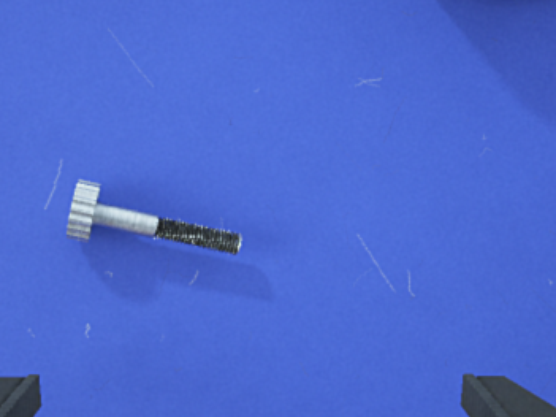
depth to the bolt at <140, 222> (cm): 14.0
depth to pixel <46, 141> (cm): 14.6
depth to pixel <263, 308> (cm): 15.6
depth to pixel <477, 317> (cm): 17.5
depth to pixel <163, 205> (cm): 15.2
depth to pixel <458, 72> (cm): 18.4
